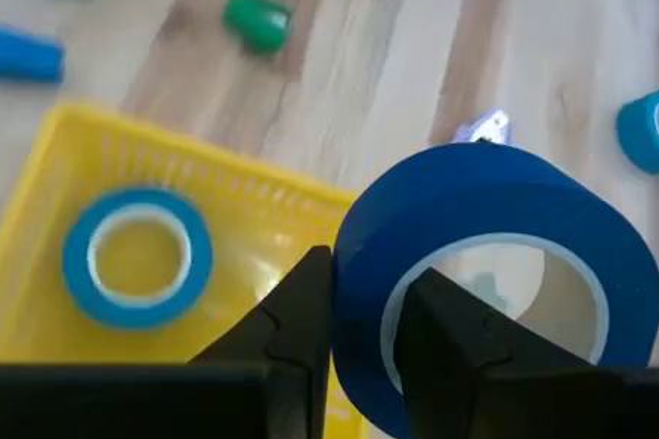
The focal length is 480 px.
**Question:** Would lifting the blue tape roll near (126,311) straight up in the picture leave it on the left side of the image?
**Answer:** yes

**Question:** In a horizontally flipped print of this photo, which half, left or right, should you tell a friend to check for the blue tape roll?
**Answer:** right

